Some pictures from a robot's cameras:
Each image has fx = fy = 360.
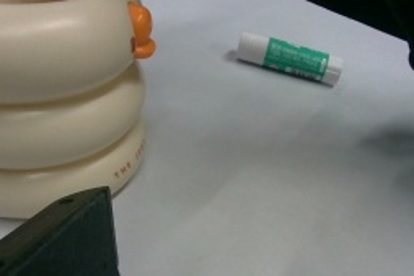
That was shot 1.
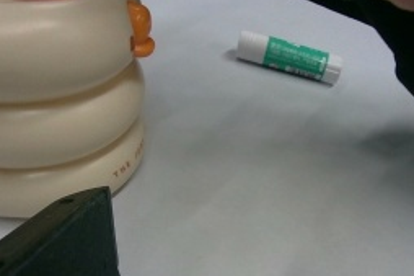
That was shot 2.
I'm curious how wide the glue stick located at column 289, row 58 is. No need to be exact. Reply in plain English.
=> A gripper closing on the glue stick located at column 289, row 58 needs an opening of about 3 centimeters.
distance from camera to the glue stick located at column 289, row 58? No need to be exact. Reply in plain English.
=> The estimated depth of the glue stick located at column 289, row 58 from the camera is 32 centimeters.
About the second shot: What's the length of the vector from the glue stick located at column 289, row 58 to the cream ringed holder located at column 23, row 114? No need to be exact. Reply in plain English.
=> The straight-line distance between the glue stick located at column 289, row 58 and the cream ringed holder located at column 23, row 114 is 24 centimeters.
